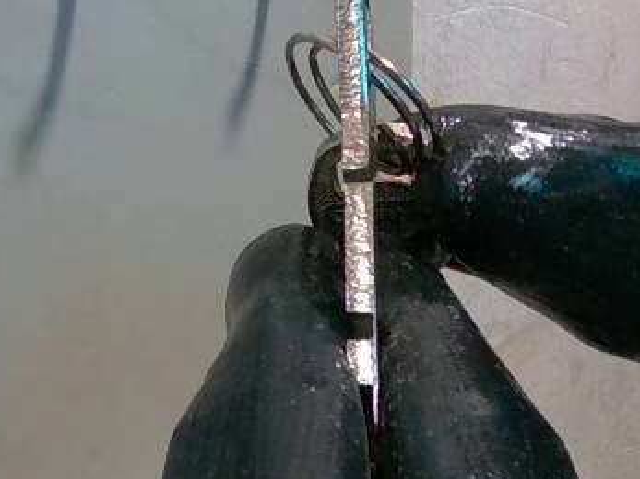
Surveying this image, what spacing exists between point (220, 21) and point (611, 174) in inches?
5.63

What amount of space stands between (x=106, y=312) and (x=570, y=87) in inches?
10.25

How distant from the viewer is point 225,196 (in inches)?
8.65

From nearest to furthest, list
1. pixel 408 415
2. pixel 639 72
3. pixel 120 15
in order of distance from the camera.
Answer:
pixel 408 415, pixel 120 15, pixel 639 72

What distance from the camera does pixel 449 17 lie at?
0.926 ft

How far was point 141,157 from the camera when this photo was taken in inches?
7.72

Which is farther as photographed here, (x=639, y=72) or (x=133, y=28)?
(x=639, y=72)

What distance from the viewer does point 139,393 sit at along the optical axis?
215 millimetres

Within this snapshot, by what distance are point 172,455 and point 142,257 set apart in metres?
0.146

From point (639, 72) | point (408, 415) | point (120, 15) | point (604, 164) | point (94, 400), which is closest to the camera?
point (408, 415)

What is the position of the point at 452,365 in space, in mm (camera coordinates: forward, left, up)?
(70, -13, -12)

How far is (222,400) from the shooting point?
63 millimetres

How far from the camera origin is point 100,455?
21.1cm

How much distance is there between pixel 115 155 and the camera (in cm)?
19.0

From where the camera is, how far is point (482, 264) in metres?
0.093

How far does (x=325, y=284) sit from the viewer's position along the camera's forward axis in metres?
0.083

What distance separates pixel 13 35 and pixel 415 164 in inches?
4.57

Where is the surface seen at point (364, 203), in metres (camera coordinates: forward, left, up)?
(0.076, -0.005, 0.004)

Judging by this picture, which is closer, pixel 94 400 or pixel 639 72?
pixel 94 400

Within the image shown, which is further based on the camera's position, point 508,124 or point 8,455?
point 8,455

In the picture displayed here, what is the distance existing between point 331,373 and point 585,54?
34.4 centimetres

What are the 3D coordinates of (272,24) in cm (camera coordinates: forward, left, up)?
(21.7, 1.4, 6.5)

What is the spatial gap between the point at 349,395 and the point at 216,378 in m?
0.012
